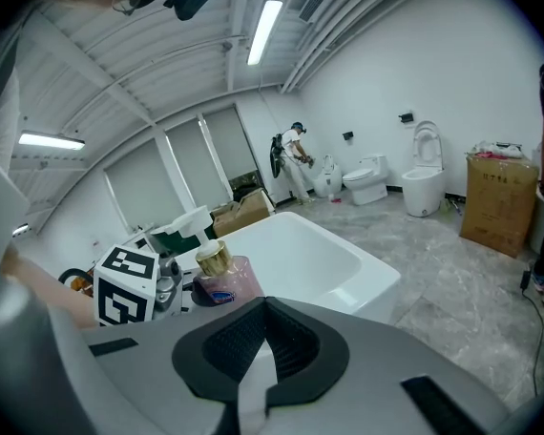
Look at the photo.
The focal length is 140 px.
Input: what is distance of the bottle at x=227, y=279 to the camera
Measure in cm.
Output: 14.6 centimetres.
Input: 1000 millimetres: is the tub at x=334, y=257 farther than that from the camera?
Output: No.
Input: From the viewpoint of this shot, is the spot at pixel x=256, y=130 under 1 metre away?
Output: No.
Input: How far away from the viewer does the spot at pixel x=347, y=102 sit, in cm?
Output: 193.4 centimetres.
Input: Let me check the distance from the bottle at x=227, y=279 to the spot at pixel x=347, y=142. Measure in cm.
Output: 306.4 centimetres.
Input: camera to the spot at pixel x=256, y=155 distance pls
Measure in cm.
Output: 297.6 centimetres.
